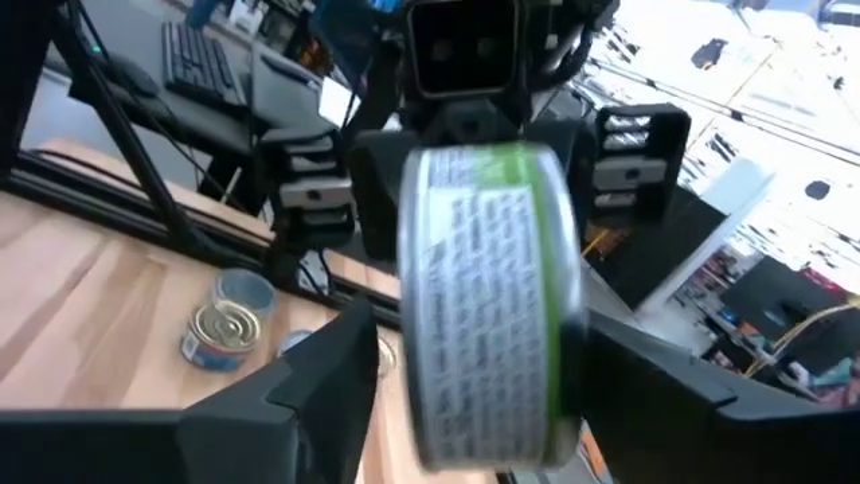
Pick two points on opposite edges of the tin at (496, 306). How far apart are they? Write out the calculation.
Physical size ≈ 3.3 cm
Opposite edges: (402, 313), (582, 301)
Size in the image = √((582 − 402)² + (313 − 301)²) = 180 px
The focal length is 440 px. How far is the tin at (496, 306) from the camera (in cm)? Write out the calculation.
Depth = focal length × physical size ÷ size in the image = 440 × 3.3 ÷ 180 = 8.1 cm
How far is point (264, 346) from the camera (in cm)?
57.5
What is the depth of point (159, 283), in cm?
55.3
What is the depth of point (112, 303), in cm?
49.1
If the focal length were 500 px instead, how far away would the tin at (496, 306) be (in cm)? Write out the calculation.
Depth = focal length × physical size ÷ size in the image = 500 × 3.3 ÷ 180 = 9.2 cm
